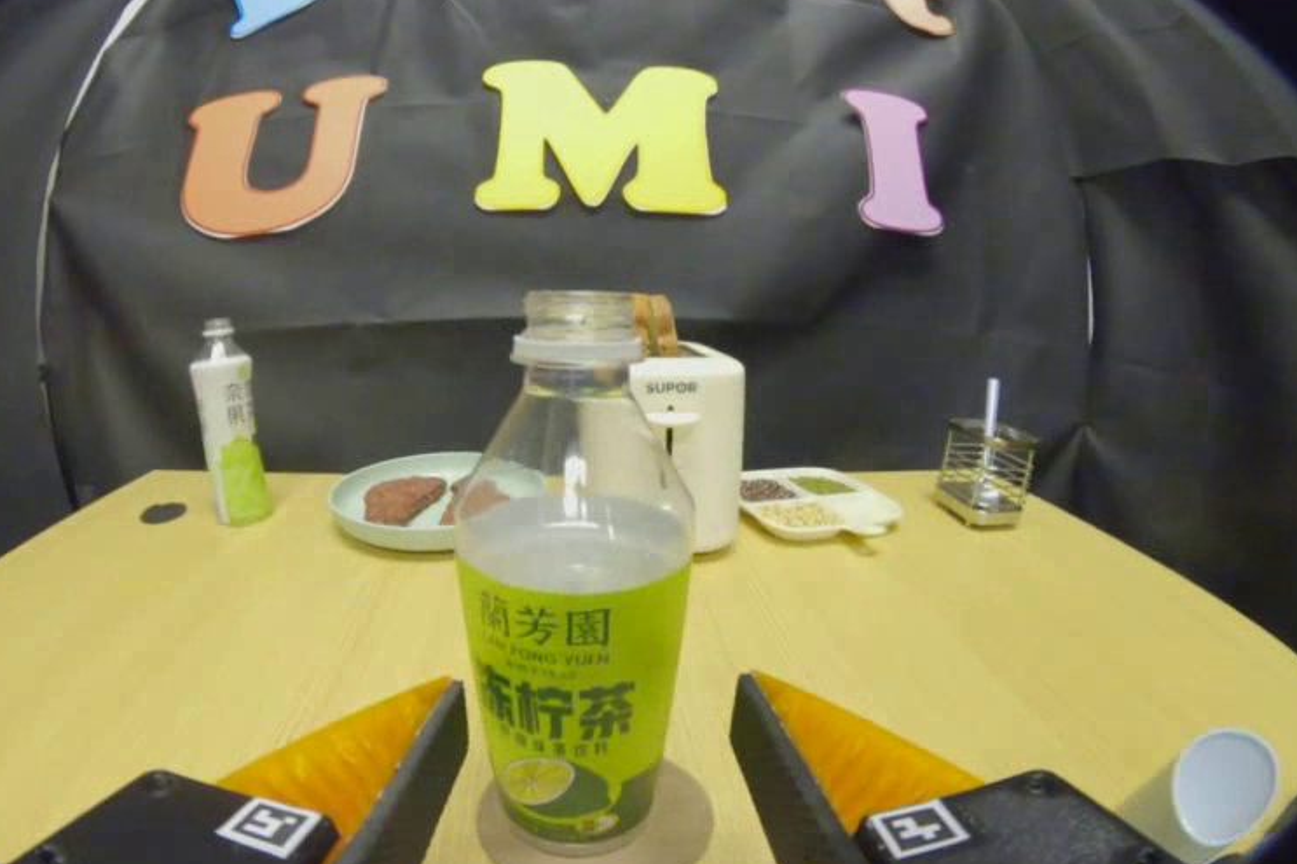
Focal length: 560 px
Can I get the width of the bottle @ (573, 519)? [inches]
It measures about 2.2 in.
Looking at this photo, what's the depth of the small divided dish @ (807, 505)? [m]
About 0.504 m from the camera.
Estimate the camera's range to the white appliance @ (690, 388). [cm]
Close to 37.8 cm.
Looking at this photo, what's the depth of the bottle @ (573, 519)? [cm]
It's about 12.7 cm away.
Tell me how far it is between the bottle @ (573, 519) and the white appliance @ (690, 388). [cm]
approx 26.9 cm
